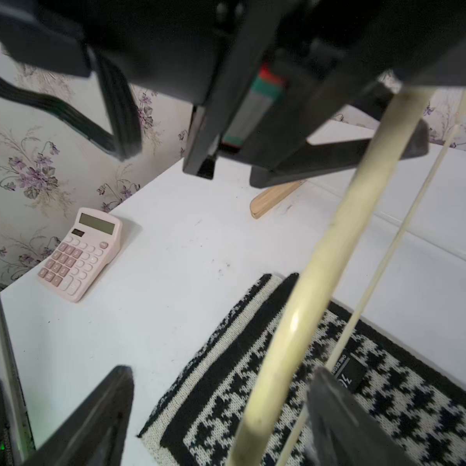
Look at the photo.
Q1. fingers to the pink calculator at 80,255 how far
1) 0.43m 2) 2.73m 3) 1.47m 4) 0.79m
A1. 1

Q2. fingers to the scarf at 405,402 how far
1) 0.23m 2) 0.13m 3) 0.04m 4) 0.08m
A2. 1

